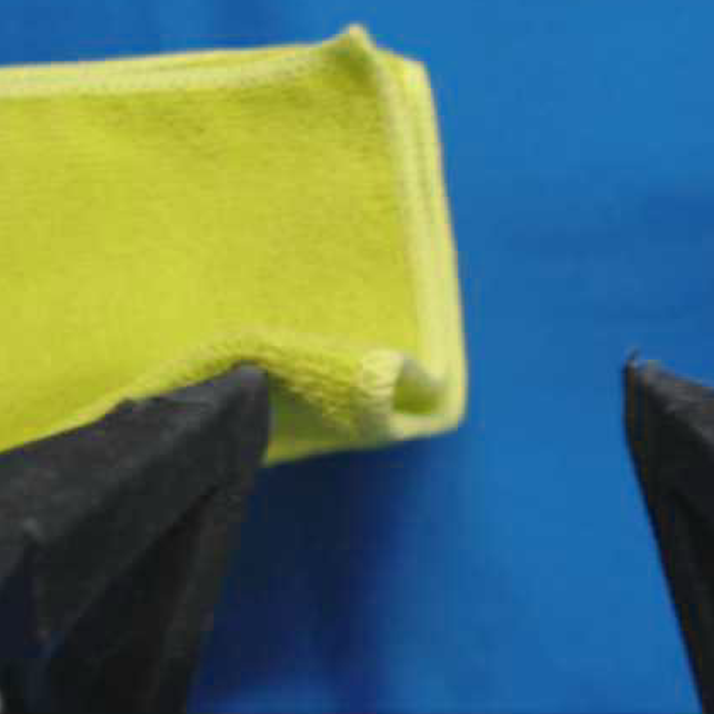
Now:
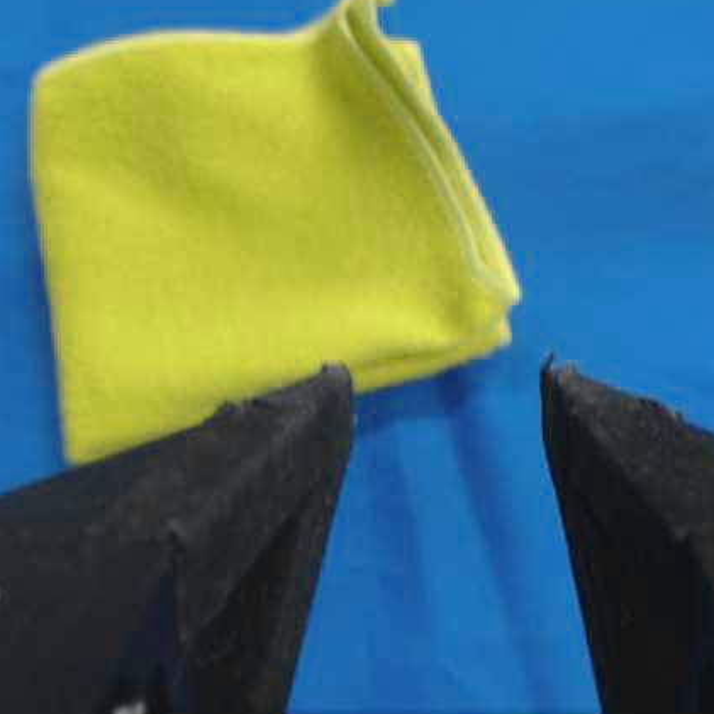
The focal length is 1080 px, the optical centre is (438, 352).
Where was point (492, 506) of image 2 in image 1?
out of view
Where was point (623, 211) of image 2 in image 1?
[704, 311]
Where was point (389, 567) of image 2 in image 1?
out of view
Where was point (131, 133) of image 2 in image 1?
out of view
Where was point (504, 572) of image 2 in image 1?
out of view
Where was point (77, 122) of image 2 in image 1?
out of view
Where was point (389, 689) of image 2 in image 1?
out of view
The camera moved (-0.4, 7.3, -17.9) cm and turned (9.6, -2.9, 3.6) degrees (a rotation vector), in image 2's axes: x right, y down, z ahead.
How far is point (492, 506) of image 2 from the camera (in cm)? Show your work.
Same point in image 1: out of view, so can't triangulate
Estimated depth ≈ 33.1 cm
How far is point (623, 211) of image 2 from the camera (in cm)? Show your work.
Same point in image 1: (704, 311)
Lens distortion: small
With the camera's turn undone = (704, 311) rotated by (-9.6, 2.9, -3.6) degrees = (767, 475)
Shift in y = 475 - 211 = 264 px
Pixels from centre = 475 - 352 = 123 px
Depth = (focal length * move down - pixels from centre * move ahead) / shift = (1080 * 7.3 - 123 * (-17.9)) / 264 = (7884 - (-2201.7)) / 264 = 10085.7 / 264 = 38.2 cm
